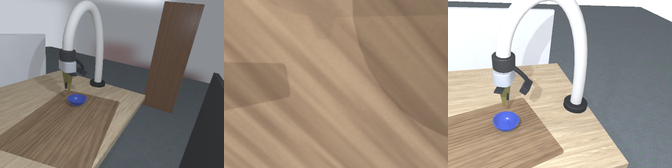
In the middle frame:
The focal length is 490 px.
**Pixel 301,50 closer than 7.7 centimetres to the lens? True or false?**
false

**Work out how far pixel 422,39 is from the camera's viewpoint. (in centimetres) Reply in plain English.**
The z-distance from the camera to pixel 422,39 is 12.1 centimetres.

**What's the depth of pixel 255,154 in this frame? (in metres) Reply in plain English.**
The depth of pixel 255,154 is 0.141 metres.

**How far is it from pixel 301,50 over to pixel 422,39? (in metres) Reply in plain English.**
The distance separating pixel 301,50 and pixel 422,39 is roughly 0.031 metres.

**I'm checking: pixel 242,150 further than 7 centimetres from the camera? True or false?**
true

